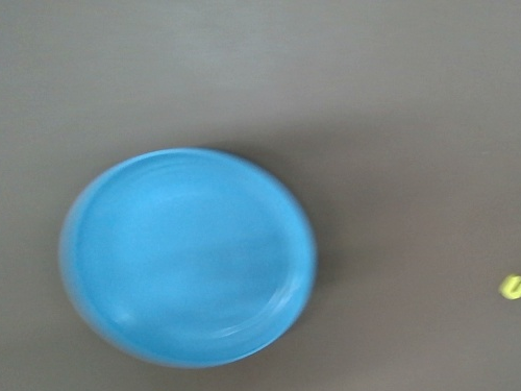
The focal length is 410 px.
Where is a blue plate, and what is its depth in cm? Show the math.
Pixel: (190, 257)
Edge pixels: (59, 258), (316, 258)
Apparent size = 316 - 59 = 257 px
Real size ≈ 21.9 cm
Depth = focal length * real size / apparent size = 410 * 21.9 / 257 = 34.9 cm
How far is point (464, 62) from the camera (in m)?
0.335
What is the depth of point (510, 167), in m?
0.378
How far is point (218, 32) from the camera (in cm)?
29.8
